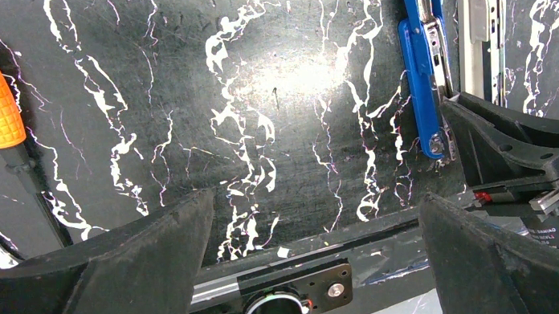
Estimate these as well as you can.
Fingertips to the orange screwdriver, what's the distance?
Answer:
222 mm.
